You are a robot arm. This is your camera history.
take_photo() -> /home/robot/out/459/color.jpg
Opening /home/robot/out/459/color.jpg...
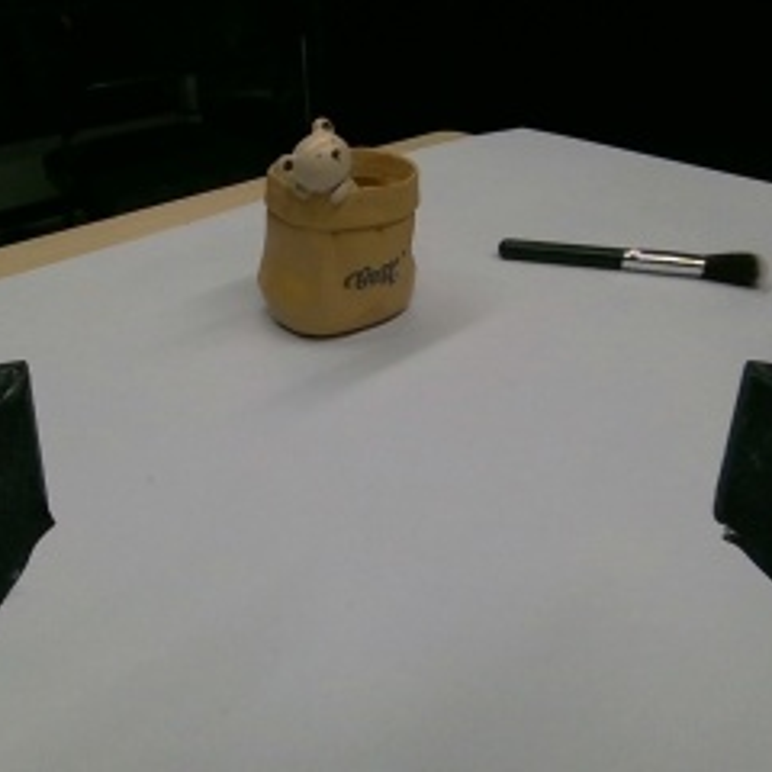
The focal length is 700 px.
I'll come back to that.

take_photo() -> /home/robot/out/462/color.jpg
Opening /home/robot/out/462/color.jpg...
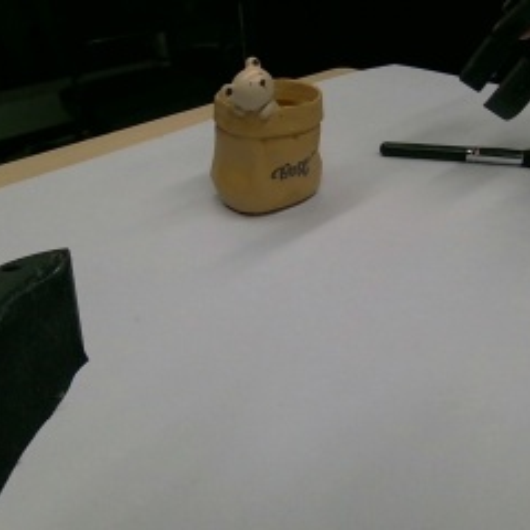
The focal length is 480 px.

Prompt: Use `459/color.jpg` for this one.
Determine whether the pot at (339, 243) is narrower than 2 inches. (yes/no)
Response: No.

